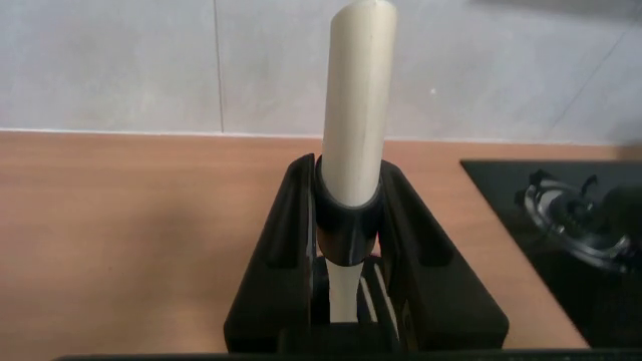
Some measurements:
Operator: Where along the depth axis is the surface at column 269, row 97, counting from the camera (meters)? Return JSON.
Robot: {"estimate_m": 0.649}
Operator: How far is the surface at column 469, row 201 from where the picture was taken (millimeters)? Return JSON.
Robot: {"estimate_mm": 534}
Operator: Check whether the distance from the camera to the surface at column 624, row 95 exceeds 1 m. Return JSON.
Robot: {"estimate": false}
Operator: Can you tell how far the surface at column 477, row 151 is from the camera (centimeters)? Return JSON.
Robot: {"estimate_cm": 65.1}
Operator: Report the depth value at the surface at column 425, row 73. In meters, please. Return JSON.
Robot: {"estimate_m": 0.657}
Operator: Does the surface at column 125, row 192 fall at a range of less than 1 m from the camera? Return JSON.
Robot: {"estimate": true}
